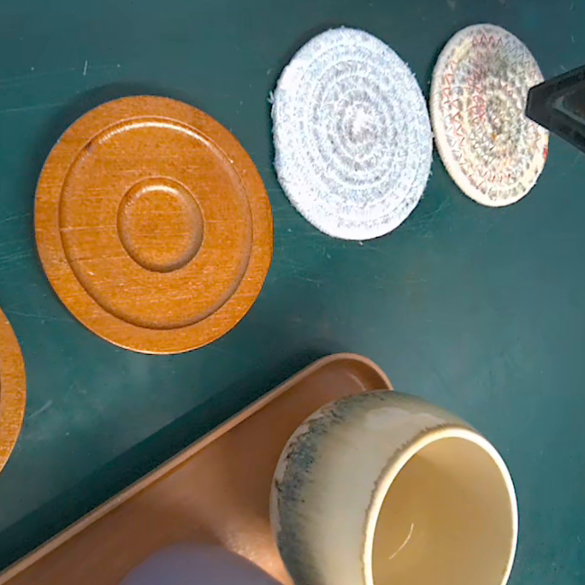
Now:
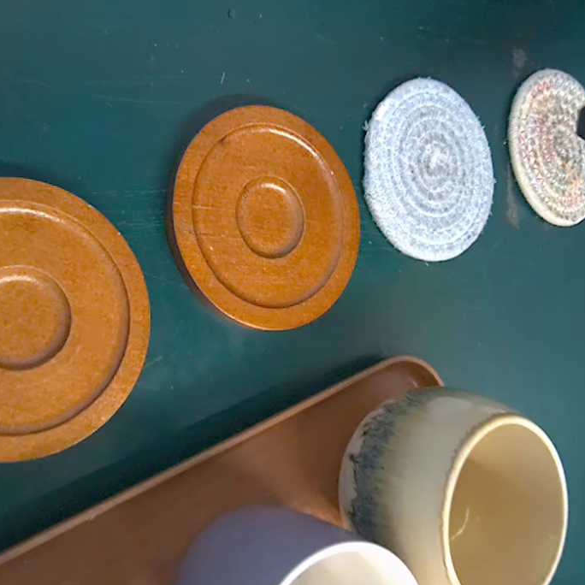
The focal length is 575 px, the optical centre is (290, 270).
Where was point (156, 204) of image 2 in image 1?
[18, 232]
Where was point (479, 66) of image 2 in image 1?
[406, 1]
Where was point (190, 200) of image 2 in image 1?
[57, 223]
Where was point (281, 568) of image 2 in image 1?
out of view
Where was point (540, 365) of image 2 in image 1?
[503, 330]
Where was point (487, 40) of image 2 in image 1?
out of view
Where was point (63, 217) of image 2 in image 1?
out of view
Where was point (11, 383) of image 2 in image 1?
out of view
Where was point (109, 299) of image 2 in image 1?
out of view
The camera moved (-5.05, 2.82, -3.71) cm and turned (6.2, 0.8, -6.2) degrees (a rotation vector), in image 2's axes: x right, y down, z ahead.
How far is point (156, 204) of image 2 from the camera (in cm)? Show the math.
Match in image 1: (18, 232)
Lens distortion: small
Without the rotation = (18, 232) rotated by (-6.2, -0.8, 6.2) degrees = (12, 264)
Parallax in x = 12 - 156 = -144 px
Pixels from centre = 12 - 290 = -278 px
Depth = (focal length * move right - pixels from centre * move ahead) / parallax = (575 * (-5.05) - (-278) * (-3.71)) / (-144) = (-2903.75 - 1031.38) / (-144) = -3935.13 / (-144) = 27.3 cm
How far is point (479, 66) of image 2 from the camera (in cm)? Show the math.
Match in image 1: (406, 1)
Lens distortion: small, but non-square pixels can throw off triangulation
Depth: about 38.4 cm
